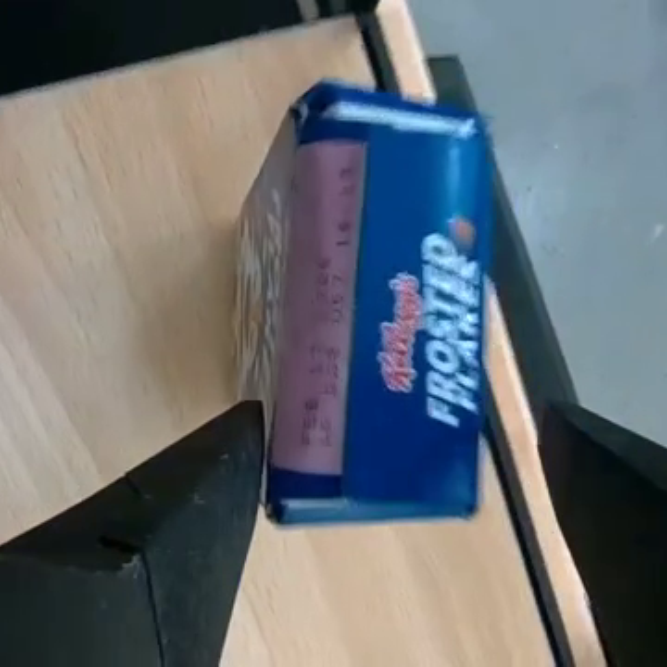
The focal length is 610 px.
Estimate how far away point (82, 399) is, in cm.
21.0
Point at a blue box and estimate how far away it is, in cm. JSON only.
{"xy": [365, 219], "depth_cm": 10.2}
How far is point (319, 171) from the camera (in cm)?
10.2
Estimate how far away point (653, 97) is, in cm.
124.5
